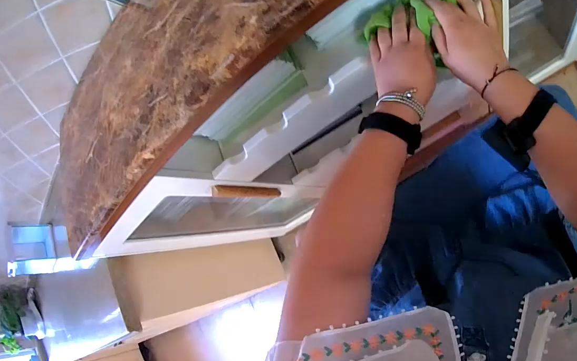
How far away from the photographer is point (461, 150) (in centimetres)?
65.4

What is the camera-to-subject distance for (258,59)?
33.0 centimetres

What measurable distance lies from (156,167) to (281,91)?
243 mm

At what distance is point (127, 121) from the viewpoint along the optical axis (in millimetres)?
452

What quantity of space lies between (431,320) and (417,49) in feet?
1.004

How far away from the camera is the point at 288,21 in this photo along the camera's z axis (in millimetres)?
292

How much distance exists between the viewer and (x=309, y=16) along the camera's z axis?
0.294 m

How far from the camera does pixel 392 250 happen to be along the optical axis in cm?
58.7

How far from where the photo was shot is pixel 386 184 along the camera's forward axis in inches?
12.90

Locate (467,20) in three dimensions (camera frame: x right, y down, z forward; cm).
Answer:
(20.2, -19.2, 30.4)

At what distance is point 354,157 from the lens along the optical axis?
1.082 feet

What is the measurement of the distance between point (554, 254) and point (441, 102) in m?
0.488

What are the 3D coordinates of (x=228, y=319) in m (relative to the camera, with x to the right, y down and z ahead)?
(-0.341, 0.733, 1.615)

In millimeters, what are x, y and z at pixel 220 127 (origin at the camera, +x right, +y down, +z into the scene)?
(-129, -97, 593)

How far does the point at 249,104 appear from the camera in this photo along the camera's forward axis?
1.853 feet

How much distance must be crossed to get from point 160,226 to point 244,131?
1.322 ft

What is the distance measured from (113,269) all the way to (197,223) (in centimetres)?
30.4
